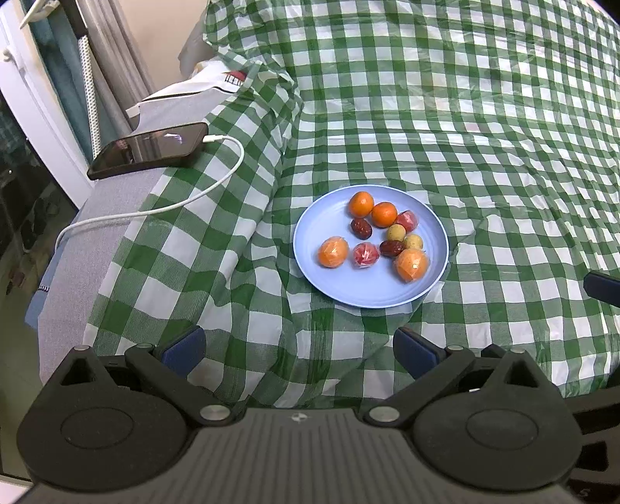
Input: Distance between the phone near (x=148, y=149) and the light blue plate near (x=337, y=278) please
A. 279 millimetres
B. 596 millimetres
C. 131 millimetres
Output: A. 279 millimetres
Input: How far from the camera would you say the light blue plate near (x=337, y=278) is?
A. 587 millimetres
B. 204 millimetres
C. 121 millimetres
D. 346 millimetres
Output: D. 346 millimetres
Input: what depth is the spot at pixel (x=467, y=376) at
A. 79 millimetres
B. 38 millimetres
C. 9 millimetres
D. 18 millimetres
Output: A. 79 millimetres
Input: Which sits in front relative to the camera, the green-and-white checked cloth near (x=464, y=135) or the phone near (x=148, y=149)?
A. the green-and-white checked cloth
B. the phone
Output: B. the phone
